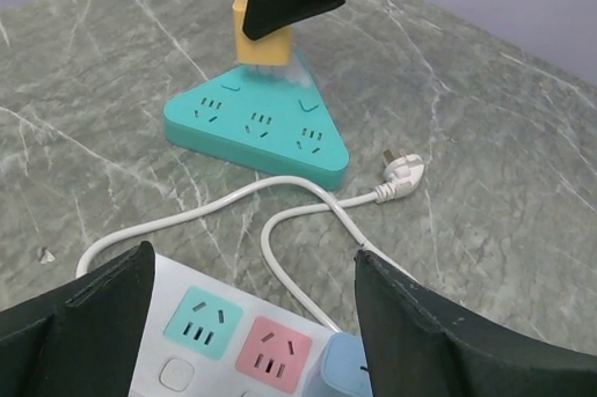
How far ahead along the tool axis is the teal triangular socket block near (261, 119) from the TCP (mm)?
200mm

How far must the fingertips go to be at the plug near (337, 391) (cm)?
8.7cm

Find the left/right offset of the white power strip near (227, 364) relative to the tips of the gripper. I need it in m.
left: 0.017m

